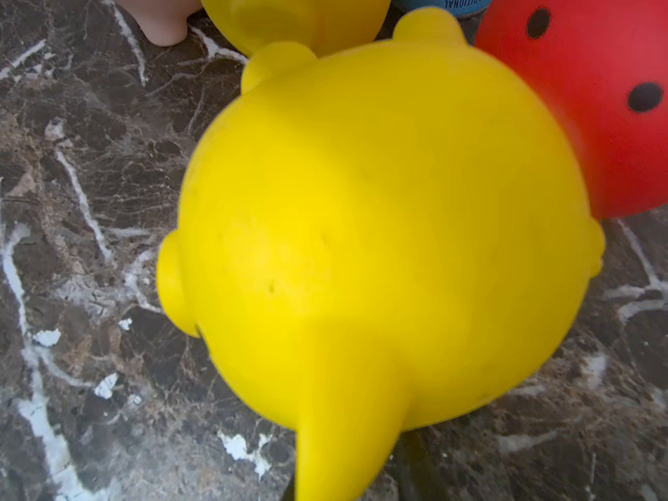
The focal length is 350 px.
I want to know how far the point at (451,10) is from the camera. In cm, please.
21.5 centimetres
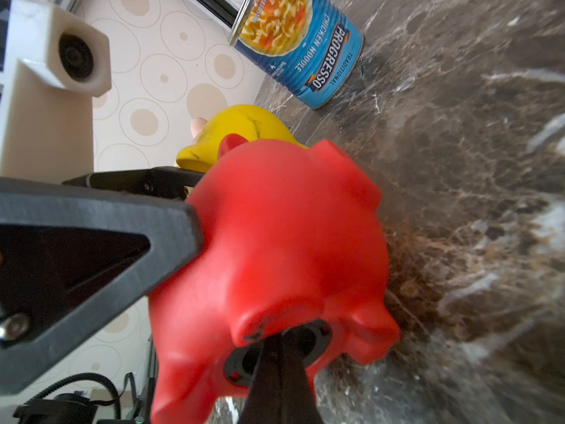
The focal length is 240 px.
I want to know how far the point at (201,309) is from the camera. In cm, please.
7.2 centimetres
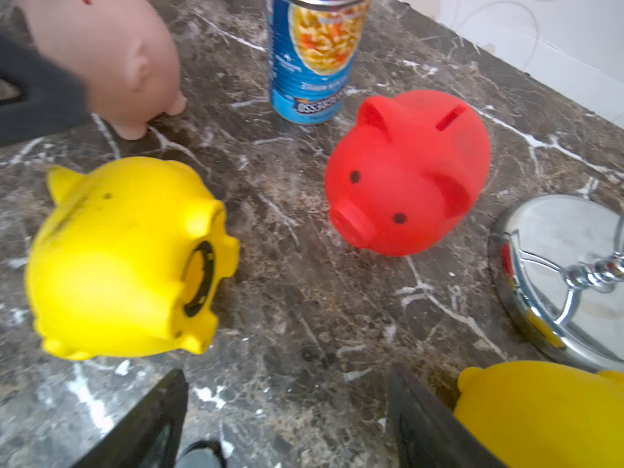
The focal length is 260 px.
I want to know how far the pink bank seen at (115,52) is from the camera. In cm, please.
17.8 centimetres
